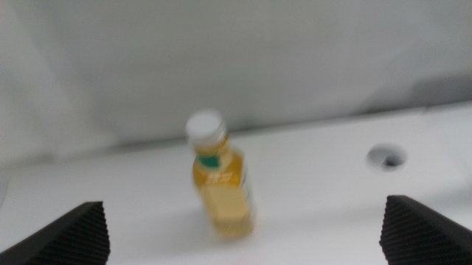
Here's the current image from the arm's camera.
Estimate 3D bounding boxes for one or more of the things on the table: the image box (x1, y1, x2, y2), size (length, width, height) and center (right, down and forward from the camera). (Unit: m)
1. yellow bottle: [186, 110, 254, 238]; [0.055, 0.043, 0.205]; [-0.011, 0.064, 0.396] m

